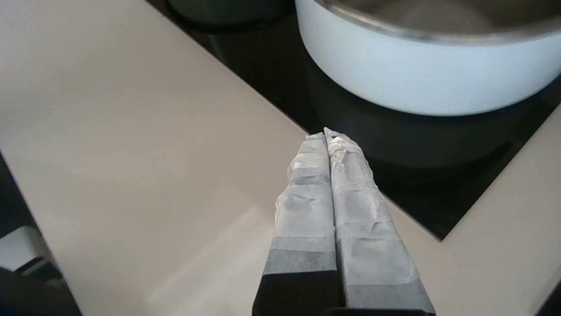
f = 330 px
(1) The spot at pixel x=14, y=157 to the pot at x=422, y=75, how far?
A) 24.1 cm
B) 158.1 cm
C) 45.1 cm
D) 84.5 cm
Solution: C
(2) How far does the spot at pixel x=369, y=143 sit from the spot at pixel x=442, y=84?
A) 90.5 cm
B) 8.8 cm
C) 41.6 cm
D) 19.1 cm
Solution: B
(3) Quick check: how far is the spot at pixel x=543, y=123 from the spot at pixel x=471, y=0?
A) 18.5 cm
B) 69.3 cm
C) 28.7 cm
D) 44.6 cm
Solution: A
(4) Give me the range from the camera to the pot at x=422, y=75.
A) 28.6 cm
B) 62.4 cm
C) 6.0 cm
D) 13.1 cm
Solution: A
(5) What distance separates the spot at pixel x=369, y=143 from the camera?
A) 66.5 cm
B) 33.5 cm
Solution: B
(6) Can you tell how far the spot at pixel x=14, y=157 is from the camera?
A) 63.2 cm
B) 39.5 cm
Solution: B
